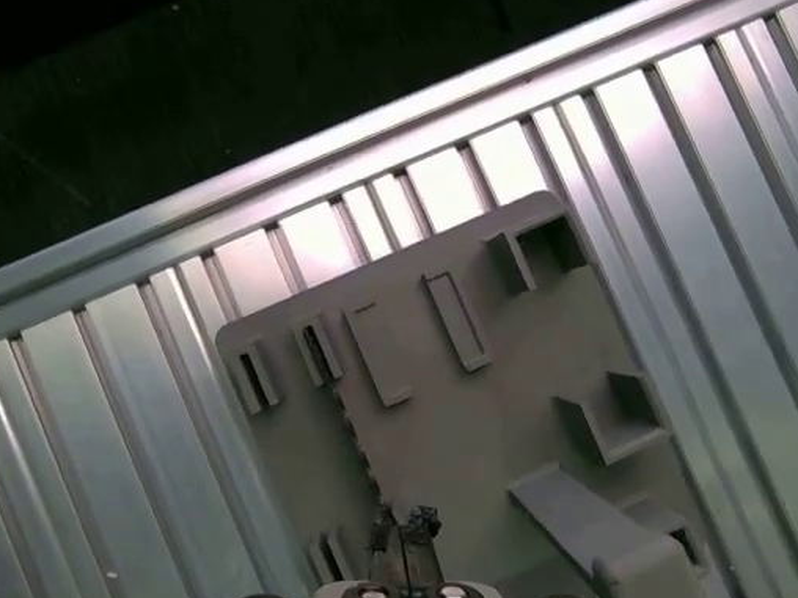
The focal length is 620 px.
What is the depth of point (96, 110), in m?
1.172
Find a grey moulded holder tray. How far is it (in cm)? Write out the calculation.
Pixel: (443, 369)
Opposite edges: (283, 504), (630, 356)
Span in the image = √((630 - 283)² + (504 - 356)²) = 377 px
Physical span ≈ 20.9 cm
Depth = focal length · physical span / span in the image = 620 · 20.9 / 377 = 34.4 cm
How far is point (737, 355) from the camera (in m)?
0.352
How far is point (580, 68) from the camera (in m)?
0.362
